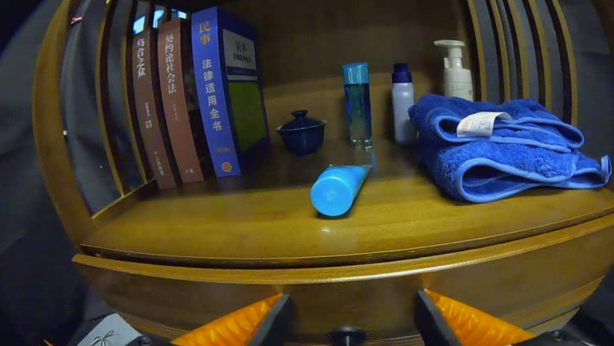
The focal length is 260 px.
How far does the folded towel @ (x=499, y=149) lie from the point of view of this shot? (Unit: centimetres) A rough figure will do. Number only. 16
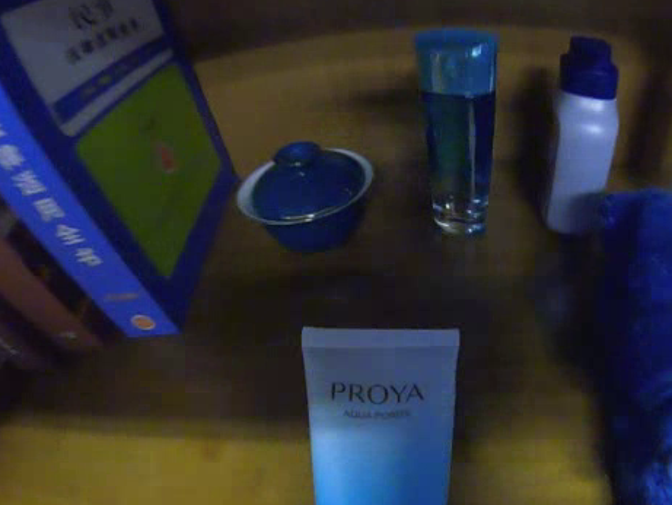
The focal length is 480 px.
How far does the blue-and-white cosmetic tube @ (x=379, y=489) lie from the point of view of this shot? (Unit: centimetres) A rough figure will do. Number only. 9
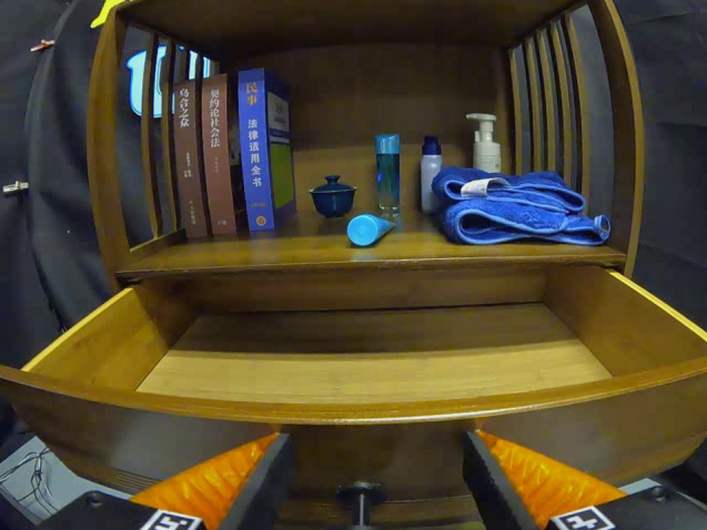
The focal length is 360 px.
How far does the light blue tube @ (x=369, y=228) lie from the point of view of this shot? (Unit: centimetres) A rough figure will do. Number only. 37
